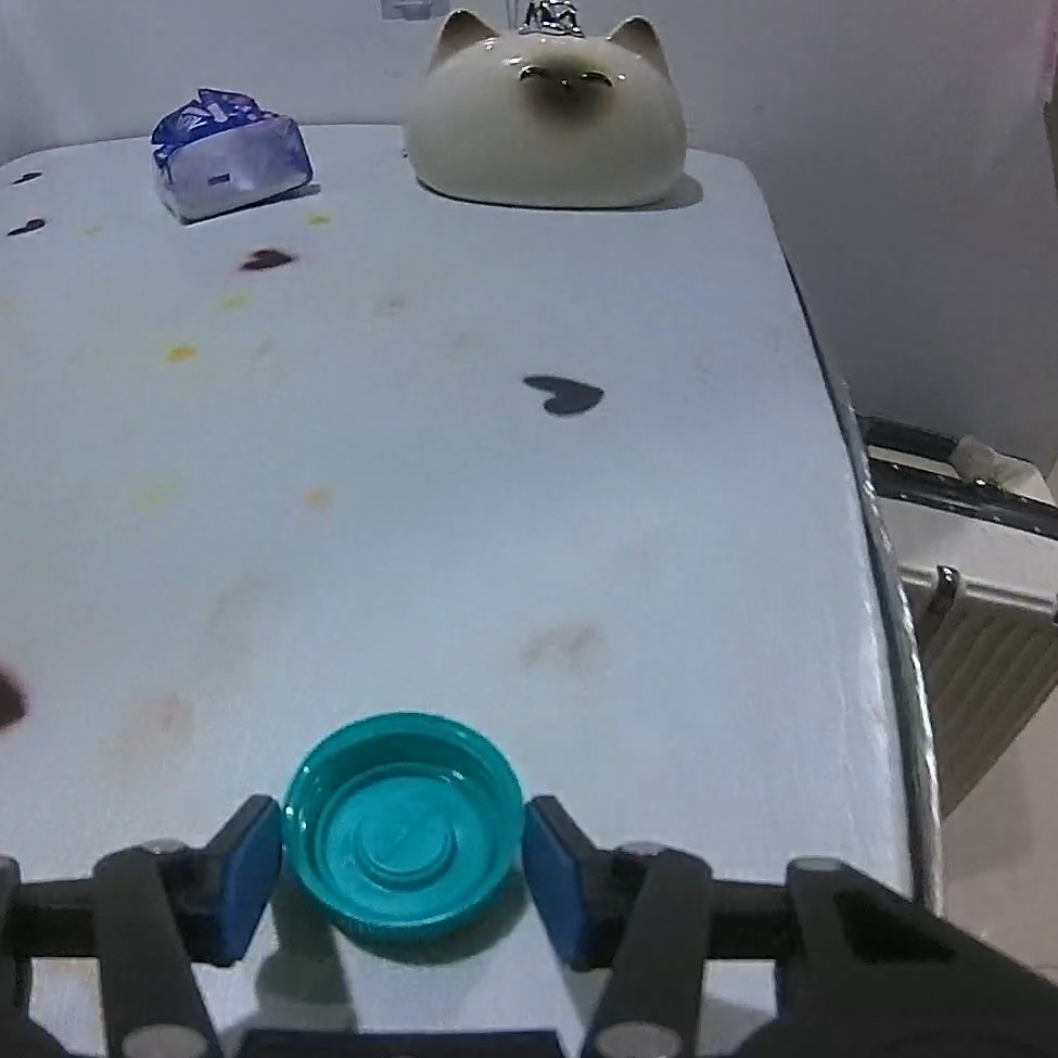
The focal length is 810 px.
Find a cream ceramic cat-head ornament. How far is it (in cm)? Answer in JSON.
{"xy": [543, 118], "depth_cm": 39.0}
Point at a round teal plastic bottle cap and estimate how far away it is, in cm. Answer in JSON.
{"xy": [400, 839], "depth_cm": 14.6}
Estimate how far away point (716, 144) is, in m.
0.536
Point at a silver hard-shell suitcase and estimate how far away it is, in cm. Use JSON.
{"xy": [978, 611], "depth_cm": 51.0}
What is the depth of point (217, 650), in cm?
21.6
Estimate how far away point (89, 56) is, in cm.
59.4
